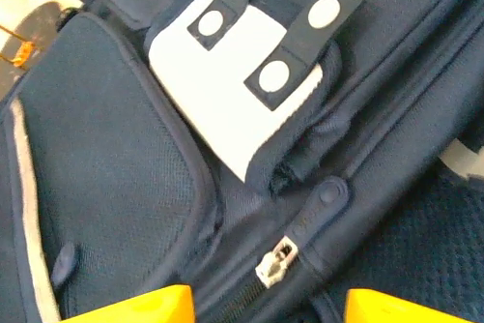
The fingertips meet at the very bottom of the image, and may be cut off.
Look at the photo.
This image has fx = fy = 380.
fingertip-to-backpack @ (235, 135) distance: 84 millimetres
